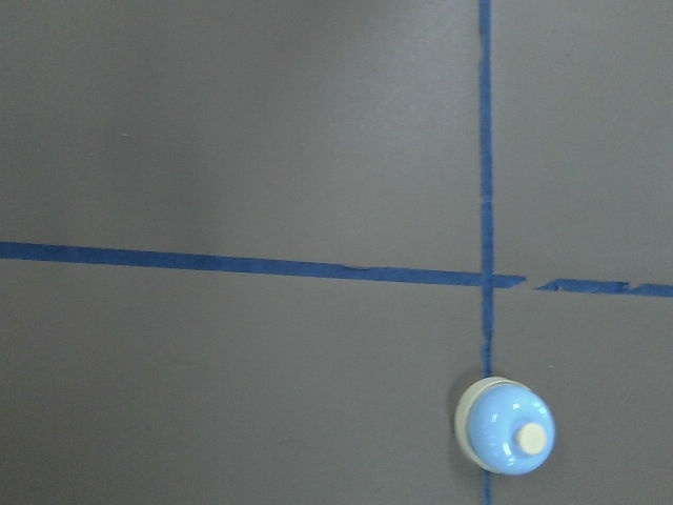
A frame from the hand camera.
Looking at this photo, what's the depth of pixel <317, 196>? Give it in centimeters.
Approximately 33.8cm.
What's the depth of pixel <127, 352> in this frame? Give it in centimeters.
Approximately 30.2cm.
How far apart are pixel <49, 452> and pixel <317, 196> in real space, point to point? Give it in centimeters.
Approximately 22.7cm.
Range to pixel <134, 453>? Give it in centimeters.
Approximately 29.9cm.
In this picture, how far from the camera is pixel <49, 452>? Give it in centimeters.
Approximately 28.8cm.
